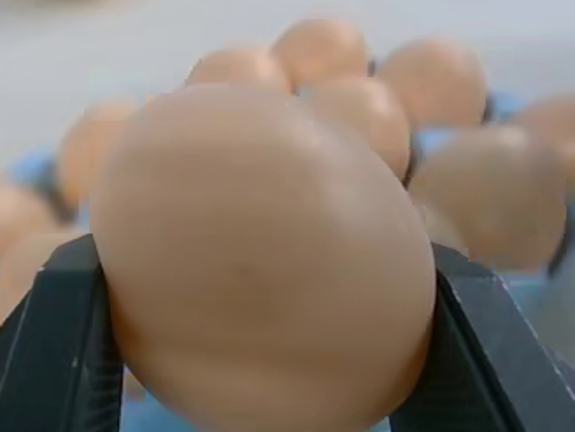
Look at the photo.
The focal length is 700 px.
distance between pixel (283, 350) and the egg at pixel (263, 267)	1 cm
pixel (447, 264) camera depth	9 cm
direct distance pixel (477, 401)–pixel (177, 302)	3 cm
